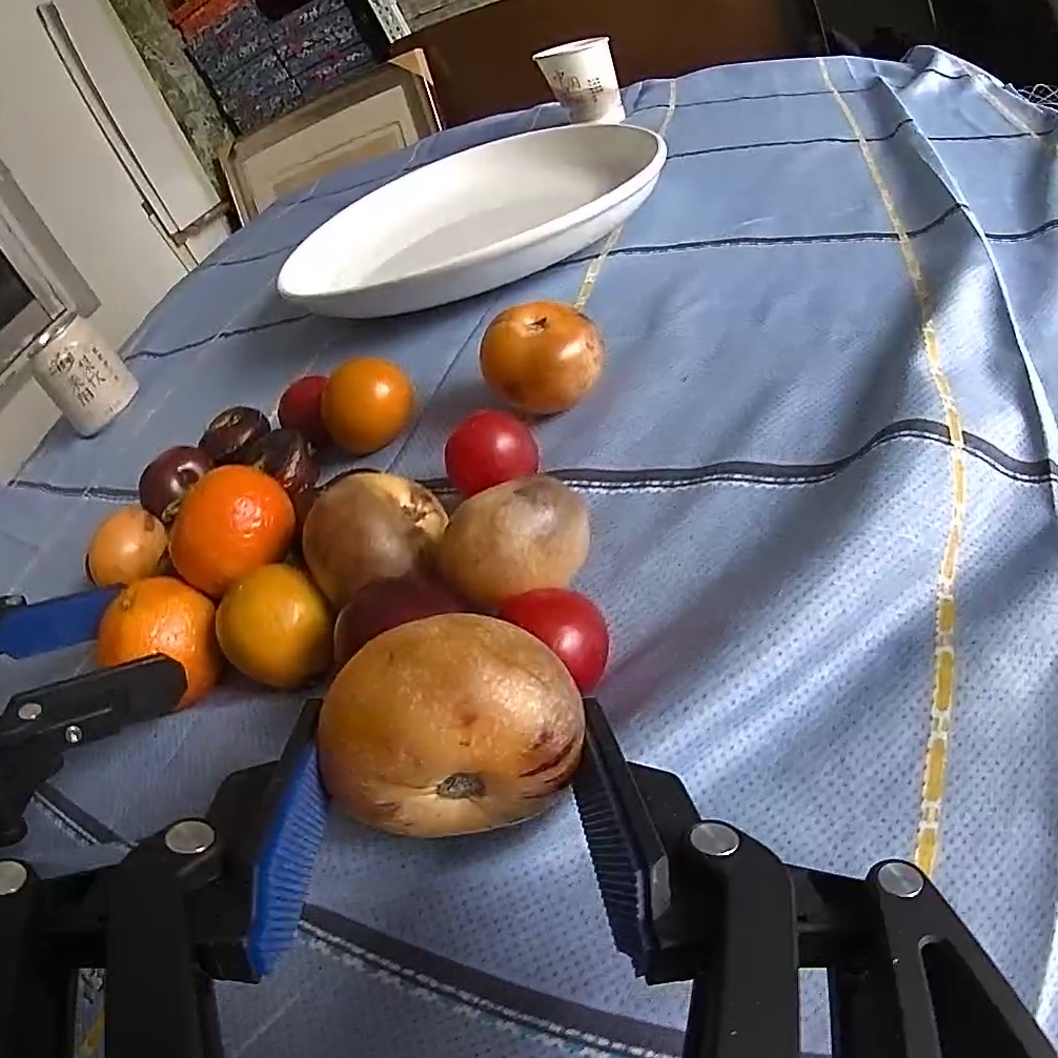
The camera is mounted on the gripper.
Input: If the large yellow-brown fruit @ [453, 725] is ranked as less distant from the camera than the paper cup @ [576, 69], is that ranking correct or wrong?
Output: correct
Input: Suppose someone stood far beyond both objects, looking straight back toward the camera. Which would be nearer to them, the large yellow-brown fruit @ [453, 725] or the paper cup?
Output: the paper cup
